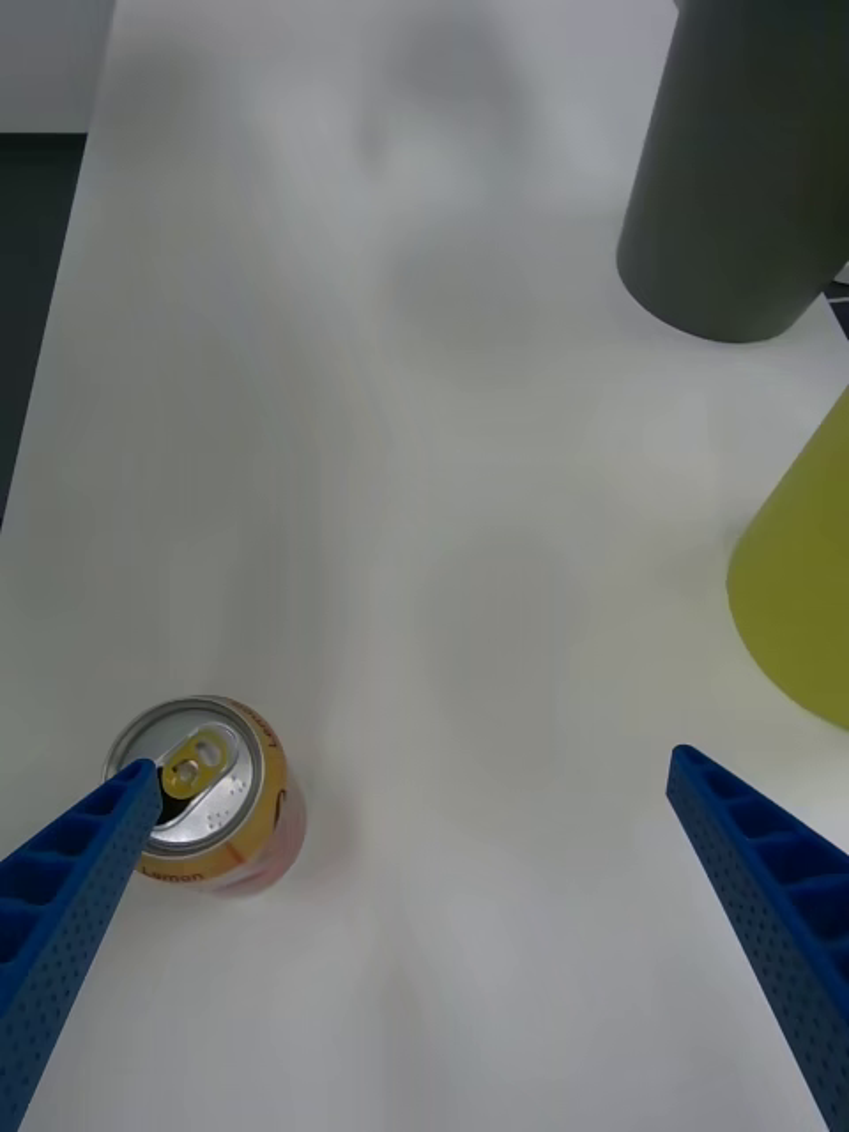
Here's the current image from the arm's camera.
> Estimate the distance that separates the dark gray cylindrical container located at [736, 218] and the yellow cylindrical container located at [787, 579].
0.251 m
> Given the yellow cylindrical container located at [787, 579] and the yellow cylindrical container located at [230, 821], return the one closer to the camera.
The yellow cylindrical container located at [230, 821]
